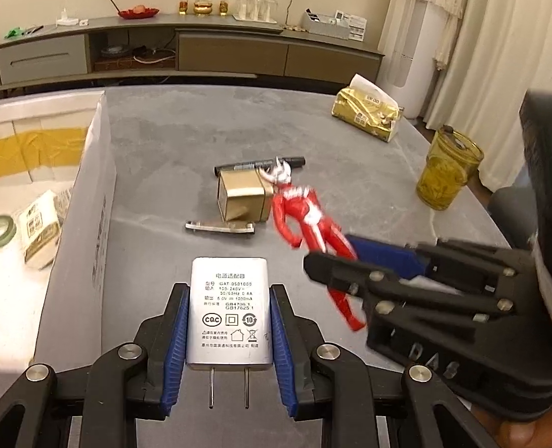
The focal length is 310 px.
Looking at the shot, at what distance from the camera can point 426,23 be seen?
1.361 m

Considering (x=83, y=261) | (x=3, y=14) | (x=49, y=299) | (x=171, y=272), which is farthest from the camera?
(x=3, y=14)

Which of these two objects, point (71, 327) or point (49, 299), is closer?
point (49, 299)

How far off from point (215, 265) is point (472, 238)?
0.461 metres

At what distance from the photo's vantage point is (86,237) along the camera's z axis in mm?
201

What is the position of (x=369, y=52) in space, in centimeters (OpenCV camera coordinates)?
(57.2, -96.7, 154.6)

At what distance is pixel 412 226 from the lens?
41.3 centimetres

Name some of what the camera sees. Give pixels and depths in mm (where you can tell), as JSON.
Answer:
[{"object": "gold tissue pack", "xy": [368, 112], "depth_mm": 579}, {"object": "amber glass", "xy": [449, 175]}, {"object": "white cardboard box", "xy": [99, 192]}, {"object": "nail clipper", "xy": [221, 227], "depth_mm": 331}, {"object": "black marker", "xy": [261, 165]}, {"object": "small packet", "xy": [41, 228], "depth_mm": 243}]

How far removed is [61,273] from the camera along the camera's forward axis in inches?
5.63

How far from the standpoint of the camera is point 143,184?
14.55 inches

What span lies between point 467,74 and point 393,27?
52.4 cm

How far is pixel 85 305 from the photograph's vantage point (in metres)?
0.185

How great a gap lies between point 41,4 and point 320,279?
214.9cm

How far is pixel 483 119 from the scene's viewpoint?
4.736ft

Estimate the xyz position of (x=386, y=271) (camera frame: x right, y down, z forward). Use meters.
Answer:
(0.053, 0.022, 0.140)

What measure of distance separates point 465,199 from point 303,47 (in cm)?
131.8

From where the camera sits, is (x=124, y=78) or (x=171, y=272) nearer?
(x=171, y=272)

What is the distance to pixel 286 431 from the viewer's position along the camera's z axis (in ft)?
0.679
